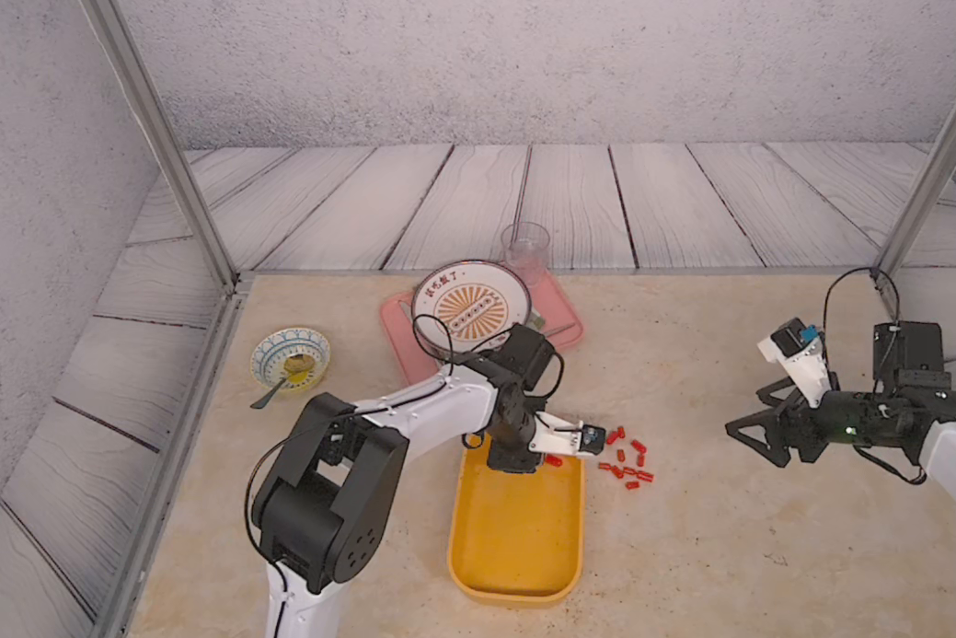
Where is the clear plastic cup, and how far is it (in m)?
(525, 245), 1.223 m
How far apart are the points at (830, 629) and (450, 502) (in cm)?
49.1
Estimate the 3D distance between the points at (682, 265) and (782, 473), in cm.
43.5
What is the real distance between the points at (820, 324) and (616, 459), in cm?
36.9
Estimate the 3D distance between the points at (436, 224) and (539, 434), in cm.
47.2
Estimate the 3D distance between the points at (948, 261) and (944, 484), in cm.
66.9
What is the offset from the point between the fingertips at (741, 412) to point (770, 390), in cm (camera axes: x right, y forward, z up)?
3.9, 0.9, 2.6
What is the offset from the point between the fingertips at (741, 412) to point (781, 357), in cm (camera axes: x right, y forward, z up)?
1.7, -8.4, 7.1
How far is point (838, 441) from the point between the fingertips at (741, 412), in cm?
12.4
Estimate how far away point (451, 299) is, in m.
1.18
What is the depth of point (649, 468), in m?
0.99
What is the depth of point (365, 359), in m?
1.12
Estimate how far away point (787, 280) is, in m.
1.24
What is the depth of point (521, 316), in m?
1.14
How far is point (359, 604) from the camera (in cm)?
87.3
